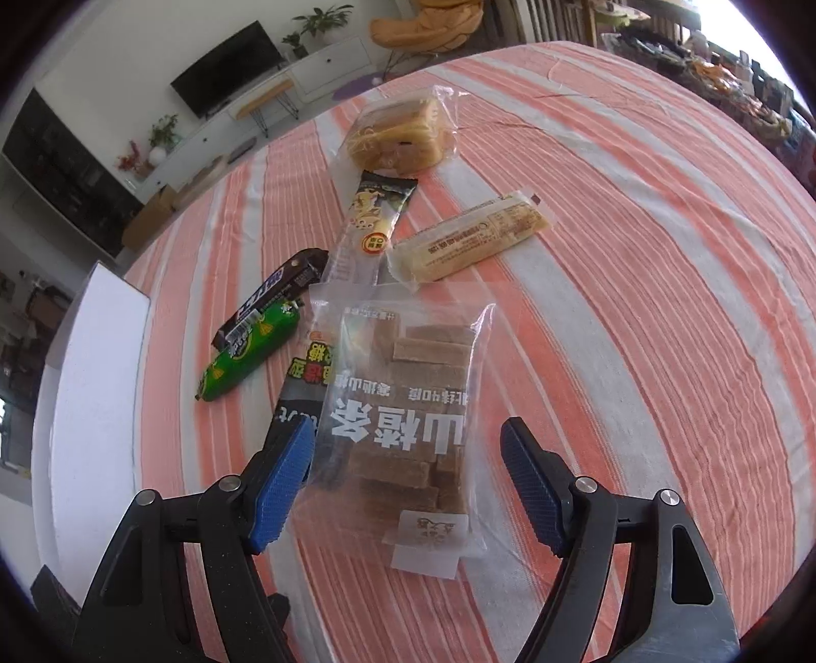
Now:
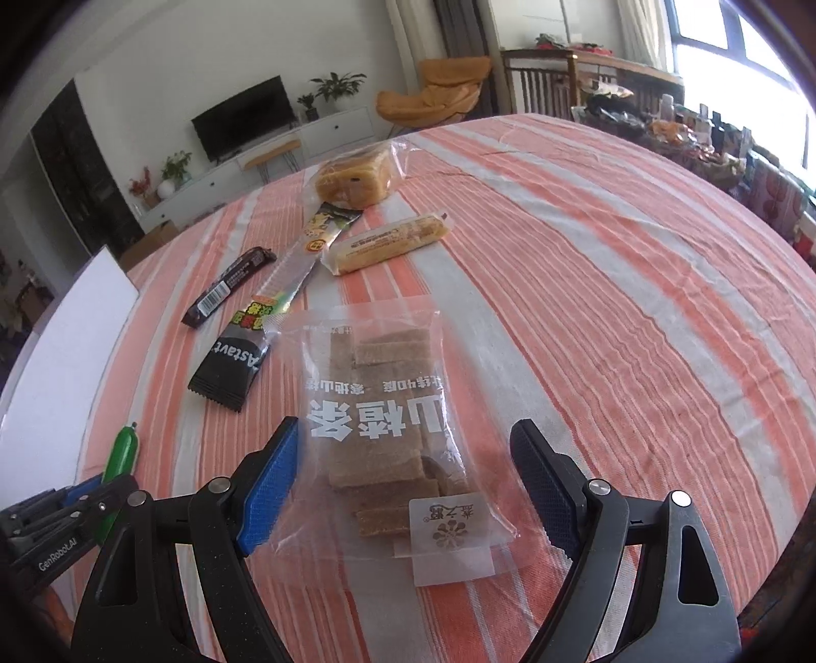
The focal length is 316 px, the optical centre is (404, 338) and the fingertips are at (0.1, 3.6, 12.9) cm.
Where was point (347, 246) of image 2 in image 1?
[423, 250]
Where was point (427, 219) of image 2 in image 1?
[519, 208]
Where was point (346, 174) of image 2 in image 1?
[389, 135]
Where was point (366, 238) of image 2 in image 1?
[446, 238]
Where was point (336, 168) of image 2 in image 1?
[375, 128]
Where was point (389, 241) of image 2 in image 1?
[479, 242]
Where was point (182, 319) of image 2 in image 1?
[211, 347]
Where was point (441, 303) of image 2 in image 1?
[558, 334]
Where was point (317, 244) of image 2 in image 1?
[376, 241]
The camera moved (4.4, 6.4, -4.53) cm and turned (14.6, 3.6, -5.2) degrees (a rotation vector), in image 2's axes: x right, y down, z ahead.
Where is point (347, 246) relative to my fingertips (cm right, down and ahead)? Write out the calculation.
Same point in image 1: (423, 250)
Lens distortion: small
Corrected for the turn = (423, 250) rotated by (-14.6, -3.6, 5.2) degrees = (407, 334)
Shift in y = 334 - 246 = 88 px
Pixels from centre = 334 - 338 = -4 px
Depth = (focal length · move down - pixels from centre · move ahead) / shift = (316 · 6.4 - (-4) · (-4.53)) / 88 = (2022.4 - 18.12) / 88 = 2004.28 / 88 = 22.8 cm
Right of the camera ≈ -4.2 cm
Down from the camera ≈ -6.9 cm
From the fingertips = (right, down, depth) - fingertips = (-4.2, -6.9, 22.8) - (0.1, 3.6, 12.9) = (-4.3, -10.5, 9.9) cm
Would the fingertips close on that exact spot? no
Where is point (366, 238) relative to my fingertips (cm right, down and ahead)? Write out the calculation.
Same point in image 1: (446, 238)
Lens distortion: small
Corrected for the turn = (446, 238) rotated by (-14.6, -3.6, 5.2) degrees = (429, 325)
Shift in y = 325 - 238 = 87 px
Pixels from centre = 325 - 338 = -13 px
Depth = (focal length · move down - pixels from centre · move ahead) / shift = (316 · 6.4 - (-13) · (-4.53)) / 87 = (2022.4 - 58.89) / 87 = 1963.51 / 87 = 22.6 cm
Right of the camera ≈ -2.8 cm
Down from the camera ≈ -7.4 cm
From the fingertips = (right, down, depth) - fingertips = (-2.8, -7.4, 22.6) - (0.1, 3.6, 12.9) = (-2.9, -11.0, 9.7) cm
Would the fingertips close on that exact spot? no
